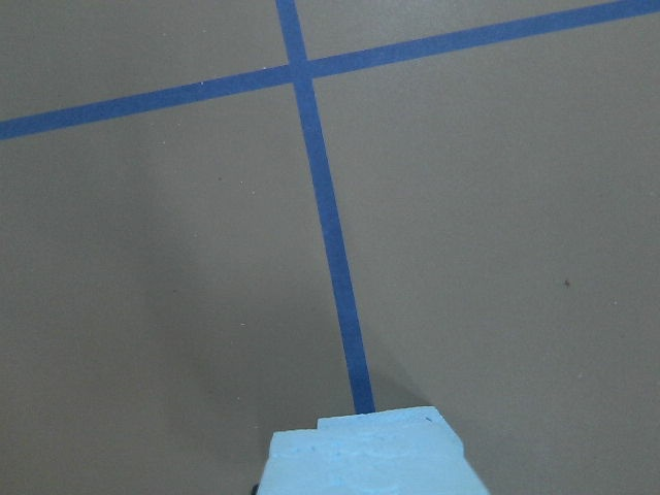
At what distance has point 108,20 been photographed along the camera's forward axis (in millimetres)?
255

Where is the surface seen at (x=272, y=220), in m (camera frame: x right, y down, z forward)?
(-0.030, -0.015, 0.248)

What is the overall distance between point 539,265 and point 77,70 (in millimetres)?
263

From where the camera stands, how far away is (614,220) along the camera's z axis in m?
0.246

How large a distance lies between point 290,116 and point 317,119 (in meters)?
0.014

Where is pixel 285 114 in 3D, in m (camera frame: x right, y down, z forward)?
(-0.024, -0.071, 0.251)

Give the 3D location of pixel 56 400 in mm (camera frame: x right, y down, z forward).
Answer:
(-139, 77, 243)

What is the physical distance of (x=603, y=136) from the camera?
0.818 feet

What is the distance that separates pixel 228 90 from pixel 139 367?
0.495ft

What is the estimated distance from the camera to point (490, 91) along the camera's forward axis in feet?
0.825

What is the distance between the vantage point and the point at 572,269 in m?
0.245

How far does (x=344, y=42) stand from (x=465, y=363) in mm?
178

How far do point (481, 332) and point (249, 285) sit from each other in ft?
0.396

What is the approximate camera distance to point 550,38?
0.830ft

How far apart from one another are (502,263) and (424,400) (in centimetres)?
8.1

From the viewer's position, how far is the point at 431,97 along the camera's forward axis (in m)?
0.251

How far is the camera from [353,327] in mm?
244

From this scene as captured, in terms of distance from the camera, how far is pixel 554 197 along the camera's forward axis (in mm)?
248
